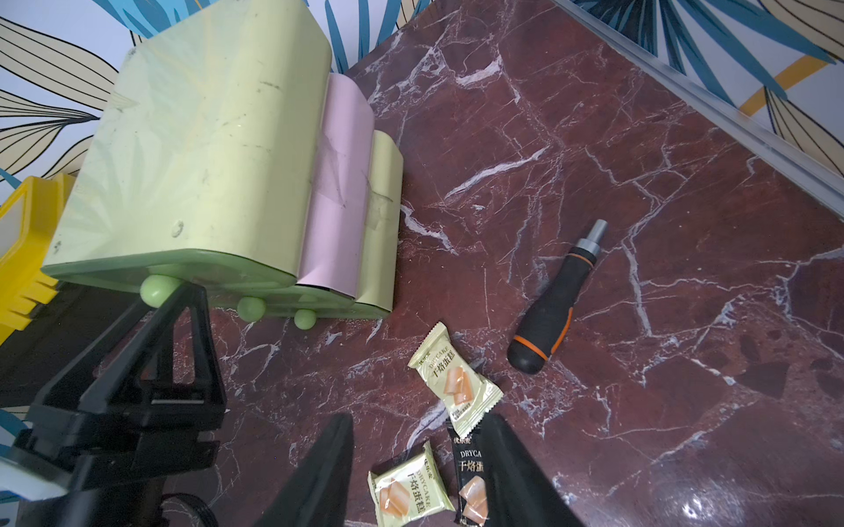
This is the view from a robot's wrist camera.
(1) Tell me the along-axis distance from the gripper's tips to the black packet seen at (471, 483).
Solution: 88 millimeters.
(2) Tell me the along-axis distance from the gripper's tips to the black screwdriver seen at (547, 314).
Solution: 151 millimeters.
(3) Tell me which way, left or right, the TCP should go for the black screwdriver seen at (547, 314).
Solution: Right.
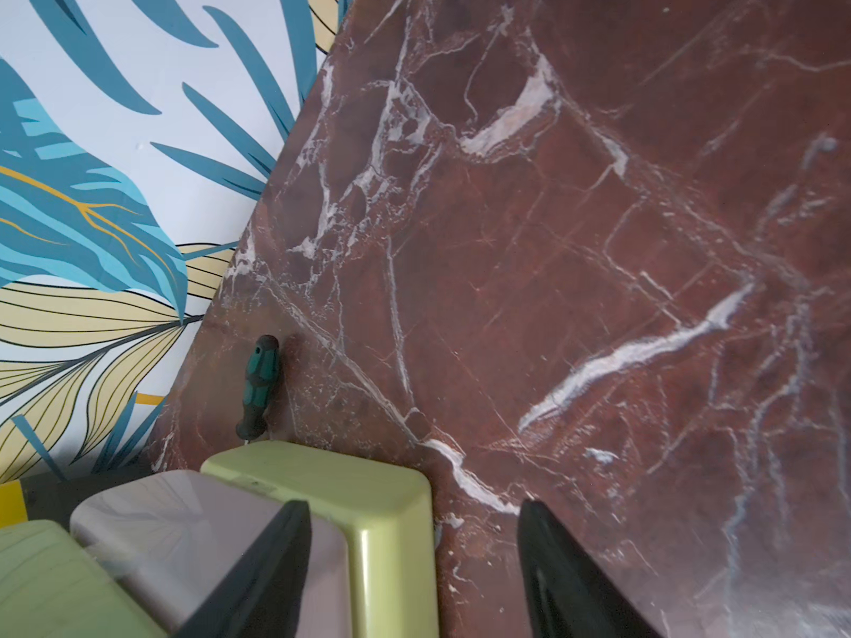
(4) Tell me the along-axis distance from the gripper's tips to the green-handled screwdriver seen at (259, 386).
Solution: 210 millimeters.
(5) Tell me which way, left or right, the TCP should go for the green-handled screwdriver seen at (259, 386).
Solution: Left.
